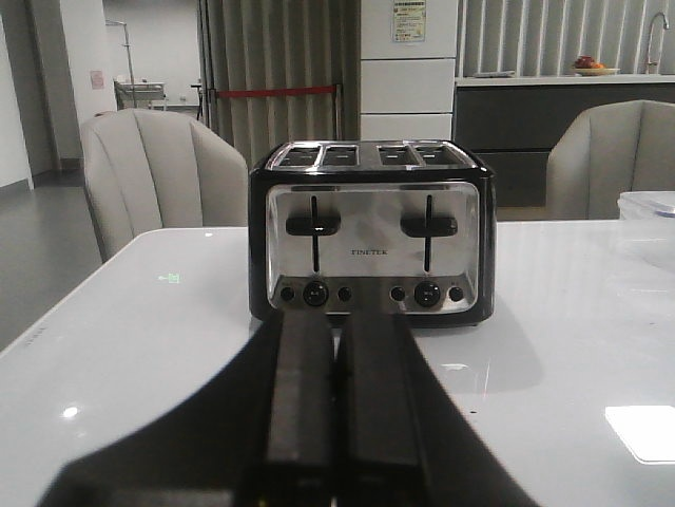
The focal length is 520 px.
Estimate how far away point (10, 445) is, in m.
0.398
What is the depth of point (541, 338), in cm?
53.8
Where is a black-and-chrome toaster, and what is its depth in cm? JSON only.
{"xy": [381, 226], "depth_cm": 52.2}
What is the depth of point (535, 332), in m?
0.553
